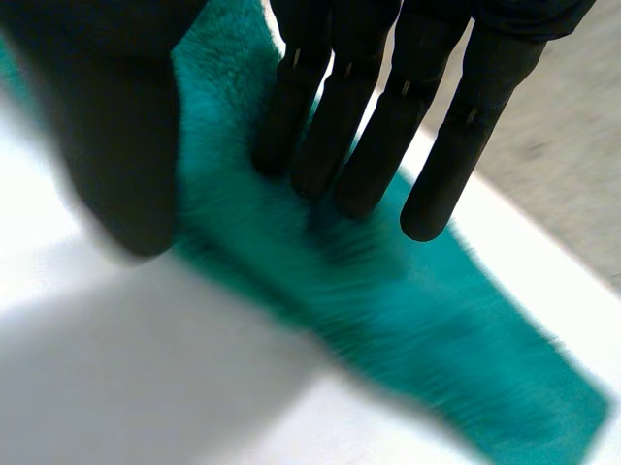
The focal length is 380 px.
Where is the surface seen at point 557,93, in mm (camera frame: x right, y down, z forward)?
(324, -176, 491)

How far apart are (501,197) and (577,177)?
0.093m

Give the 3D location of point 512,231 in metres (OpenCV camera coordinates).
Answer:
(0.226, 0.002, 0.419)

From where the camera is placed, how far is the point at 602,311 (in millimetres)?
381

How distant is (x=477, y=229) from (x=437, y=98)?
0.303 m

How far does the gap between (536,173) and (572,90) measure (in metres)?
0.111

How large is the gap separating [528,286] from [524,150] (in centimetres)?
29.0

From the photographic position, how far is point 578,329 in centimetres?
29.9

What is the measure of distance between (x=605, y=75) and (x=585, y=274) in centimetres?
24.5

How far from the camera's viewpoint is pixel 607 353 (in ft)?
0.971

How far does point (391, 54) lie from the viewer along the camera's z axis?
23.80 inches

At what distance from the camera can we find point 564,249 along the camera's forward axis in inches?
20.36

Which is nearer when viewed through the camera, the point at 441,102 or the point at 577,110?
the point at 577,110

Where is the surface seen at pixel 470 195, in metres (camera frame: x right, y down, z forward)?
(0.185, -0.039, 0.432)

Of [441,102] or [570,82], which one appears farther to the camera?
[441,102]

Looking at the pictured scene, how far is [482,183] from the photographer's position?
0.532m

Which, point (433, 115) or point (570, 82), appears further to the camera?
point (433, 115)

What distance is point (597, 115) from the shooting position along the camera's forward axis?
0.472m

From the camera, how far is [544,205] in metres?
0.522

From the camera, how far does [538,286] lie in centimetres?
32.3

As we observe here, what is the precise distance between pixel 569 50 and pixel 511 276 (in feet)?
1.166
